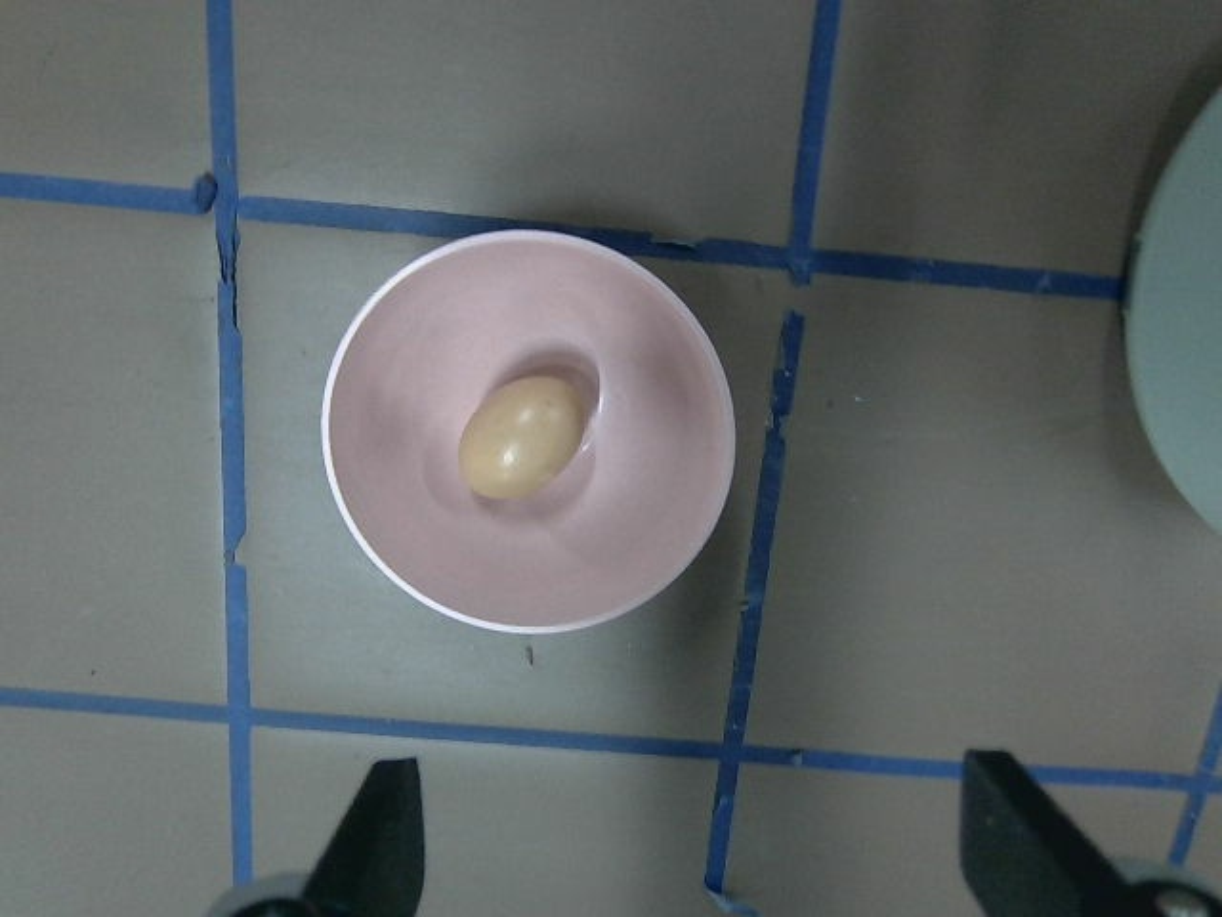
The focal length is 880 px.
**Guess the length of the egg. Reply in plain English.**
5.9 cm.

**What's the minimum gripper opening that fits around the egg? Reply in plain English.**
The egg: about 4.1 cm.

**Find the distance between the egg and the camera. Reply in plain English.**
Depth: 35.1 cm.

